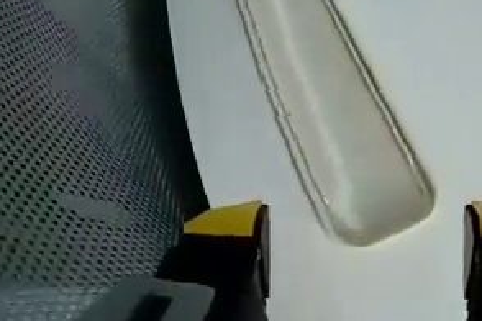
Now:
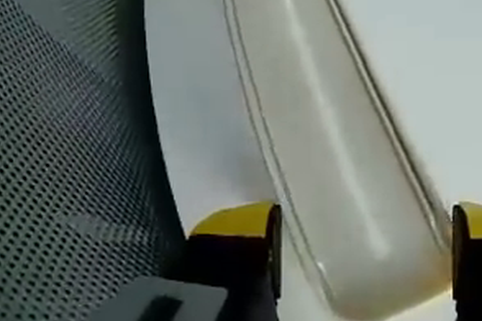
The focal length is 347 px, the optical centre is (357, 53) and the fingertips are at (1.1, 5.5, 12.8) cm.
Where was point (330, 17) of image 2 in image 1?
[326, 14]
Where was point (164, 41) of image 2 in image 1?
[184, 28]
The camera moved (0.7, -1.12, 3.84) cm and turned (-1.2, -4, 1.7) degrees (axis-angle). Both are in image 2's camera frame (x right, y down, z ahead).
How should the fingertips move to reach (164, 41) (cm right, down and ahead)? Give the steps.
In image 1: (184, 28)
Lens distortion: large, but it mostly cancels out here
Without the rotation = (184, 28) rotated by (1.2, 4, -1.7) degrees = (212, 26)
Disparity in x = 212 - 164 = 48 px
Pixels from centre = 212 - 357 = -145 px
Depth = (focal length * move right - pixels from centre * move ahead) / disparity = (347 * 0.7 - (-145) * 3.84) / 48 = (242.9 - (-556.8)) / 48 = 799.7 / 48 = 16.7 cm
Right of the camera: about -10.4 cm
Down from the camera: about -0.6 cm
From the fingertips = (right, down, depth) - fingertips = (-10.4, -0.6, 16.7) - (1.1, 5.5, 12.8) = (-11.5, -6.1, 3.9) cm
Between the fingers? no
